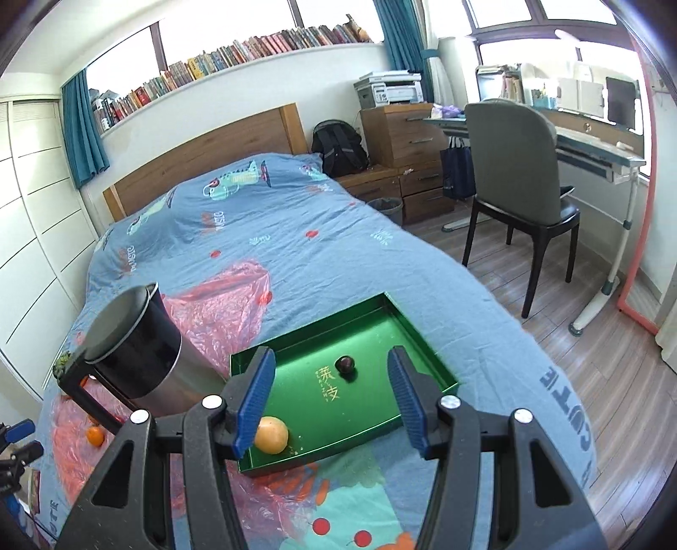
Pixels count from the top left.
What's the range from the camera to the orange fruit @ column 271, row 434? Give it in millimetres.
282 mm.
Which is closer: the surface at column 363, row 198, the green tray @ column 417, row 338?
The green tray @ column 417, row 338.
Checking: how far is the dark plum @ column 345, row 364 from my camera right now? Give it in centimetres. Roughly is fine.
36 cm.
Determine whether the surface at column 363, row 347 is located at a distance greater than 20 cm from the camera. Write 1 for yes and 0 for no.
1
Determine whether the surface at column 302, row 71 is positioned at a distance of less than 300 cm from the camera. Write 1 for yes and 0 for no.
1
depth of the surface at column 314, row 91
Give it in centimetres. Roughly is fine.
146 cm.
